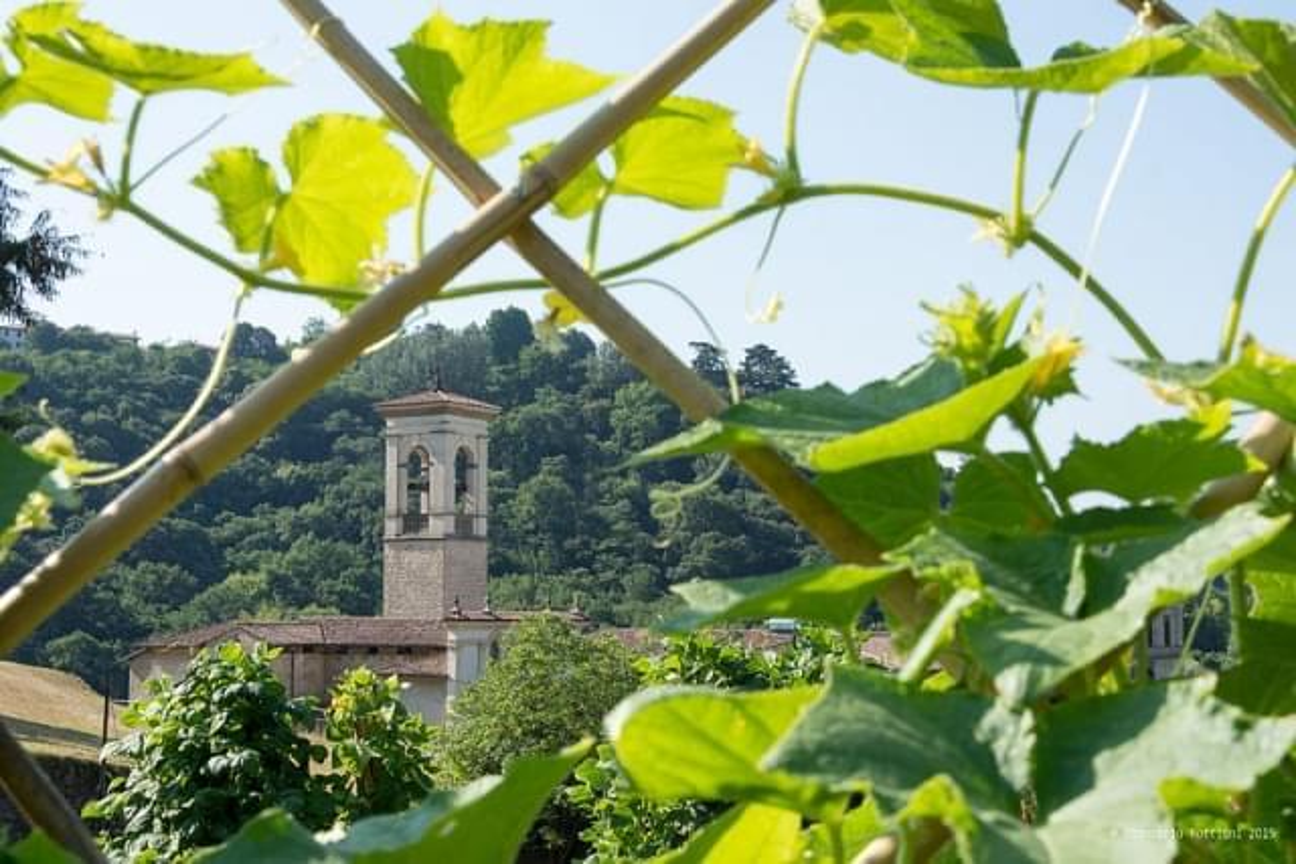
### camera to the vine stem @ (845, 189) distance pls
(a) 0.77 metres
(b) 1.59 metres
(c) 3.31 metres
b

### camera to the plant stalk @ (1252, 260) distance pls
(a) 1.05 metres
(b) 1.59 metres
b

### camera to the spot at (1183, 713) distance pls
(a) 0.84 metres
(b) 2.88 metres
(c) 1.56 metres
c

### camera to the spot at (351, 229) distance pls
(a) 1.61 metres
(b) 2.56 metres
a

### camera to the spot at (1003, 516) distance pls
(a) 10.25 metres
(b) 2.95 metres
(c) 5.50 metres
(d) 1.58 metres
d

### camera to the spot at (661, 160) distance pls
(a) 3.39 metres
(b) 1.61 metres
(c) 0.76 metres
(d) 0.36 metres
b

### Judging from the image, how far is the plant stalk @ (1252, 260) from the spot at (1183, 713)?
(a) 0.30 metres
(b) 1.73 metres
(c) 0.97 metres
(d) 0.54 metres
a

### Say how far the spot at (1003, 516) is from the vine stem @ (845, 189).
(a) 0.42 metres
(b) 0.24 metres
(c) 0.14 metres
b

